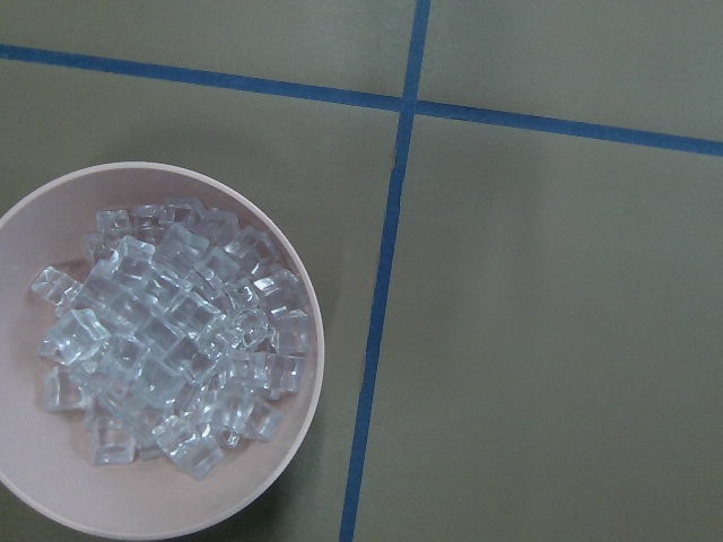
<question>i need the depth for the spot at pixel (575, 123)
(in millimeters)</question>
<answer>370</answer>
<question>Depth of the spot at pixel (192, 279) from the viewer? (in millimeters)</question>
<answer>319</answer>
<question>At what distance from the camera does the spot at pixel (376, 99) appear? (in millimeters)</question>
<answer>371</answer>
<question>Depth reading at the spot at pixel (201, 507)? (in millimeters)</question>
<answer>299</answer>
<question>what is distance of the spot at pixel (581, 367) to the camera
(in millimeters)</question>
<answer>372</answer>
